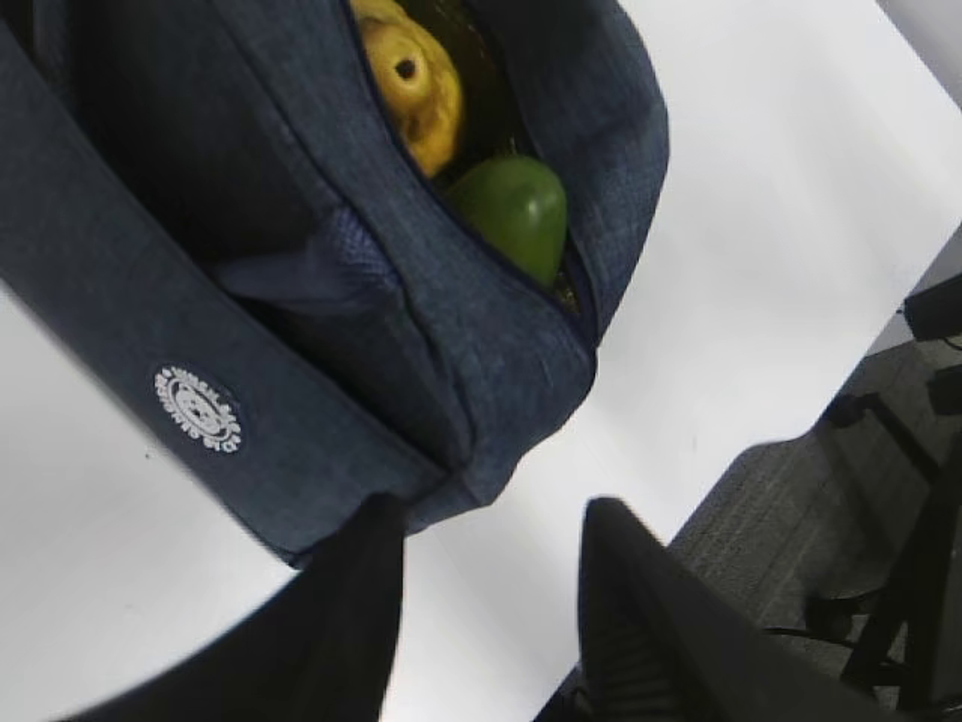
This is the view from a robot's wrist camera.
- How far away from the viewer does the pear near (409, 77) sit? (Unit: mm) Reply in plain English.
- Its depth is about 211 mm.
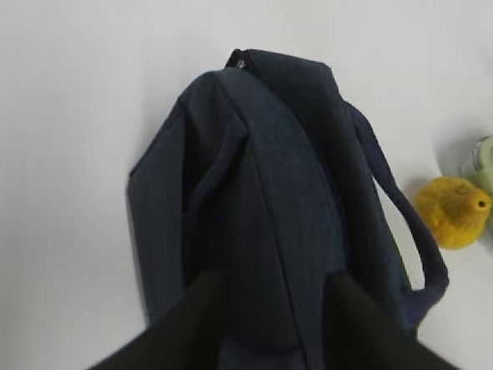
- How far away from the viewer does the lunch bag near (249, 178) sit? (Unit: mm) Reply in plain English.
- Its depth is about 225 mm.
